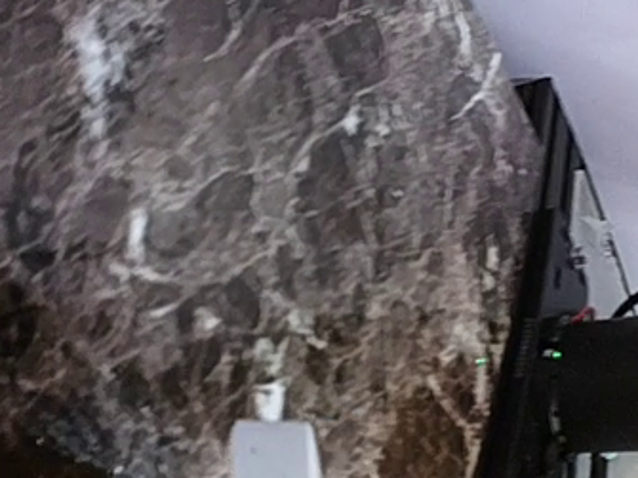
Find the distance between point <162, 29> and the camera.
14 cm

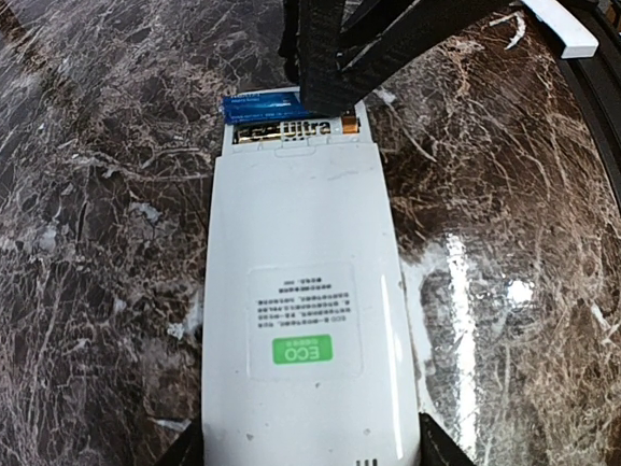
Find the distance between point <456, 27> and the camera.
9 cm

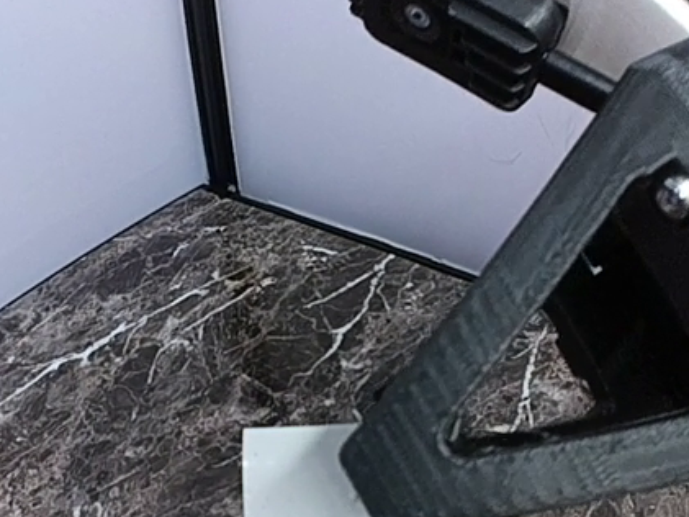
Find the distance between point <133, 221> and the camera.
69 cm

